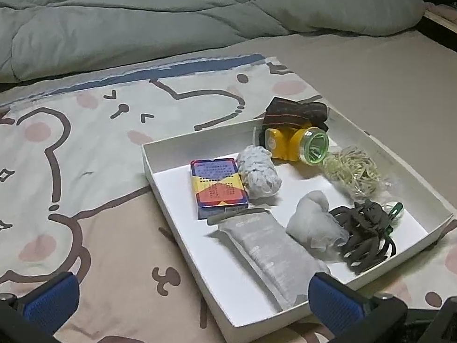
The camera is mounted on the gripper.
Suppose the picture is mirrored left-to-right. Is the colourful card pack then to the left or right of the pale cloth wad?
A. left B. right
B. right
If the image is split into two equal columns numbered 0 and 1 from the left, which holds the pale cloth wad, column 0 or column 1?
A. column 1 B. column 0
A. column 1
Which of the colourful card pack or the yellow headlamp does not have the other one to its right, from the camera's view?
A. the yellow headlamp B. the colourful card pack
A. the yellow headlamp
